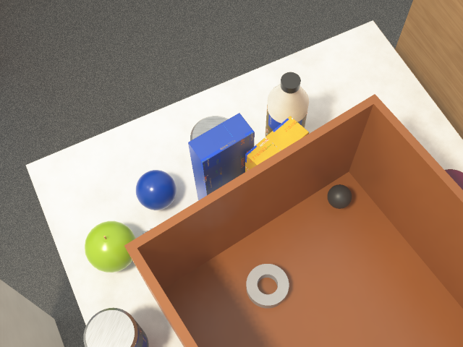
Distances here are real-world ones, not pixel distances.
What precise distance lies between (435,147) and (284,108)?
12.03 inches

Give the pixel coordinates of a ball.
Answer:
(339, 196)

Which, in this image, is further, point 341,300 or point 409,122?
point 409,122

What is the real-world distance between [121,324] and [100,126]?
4.509 feet

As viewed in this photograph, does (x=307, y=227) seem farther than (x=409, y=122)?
No

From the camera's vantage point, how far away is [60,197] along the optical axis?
1012mm

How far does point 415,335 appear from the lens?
90.0 cm

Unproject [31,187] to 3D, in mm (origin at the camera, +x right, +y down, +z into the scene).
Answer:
(-671, 47, 1997)

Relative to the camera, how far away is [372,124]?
859mm

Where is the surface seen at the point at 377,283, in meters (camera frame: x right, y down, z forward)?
(0.229, 0.172, 0.936)

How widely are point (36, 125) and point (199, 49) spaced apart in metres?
0.652

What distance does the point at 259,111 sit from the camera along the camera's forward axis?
1078mm

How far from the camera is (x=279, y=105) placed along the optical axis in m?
0.917

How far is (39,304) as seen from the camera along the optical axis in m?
1.826

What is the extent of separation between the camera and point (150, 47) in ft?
7.342

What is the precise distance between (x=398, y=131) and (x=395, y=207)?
0.567ft

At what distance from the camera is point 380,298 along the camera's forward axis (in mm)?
925

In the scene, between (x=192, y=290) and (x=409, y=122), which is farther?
(x=409, y=122)
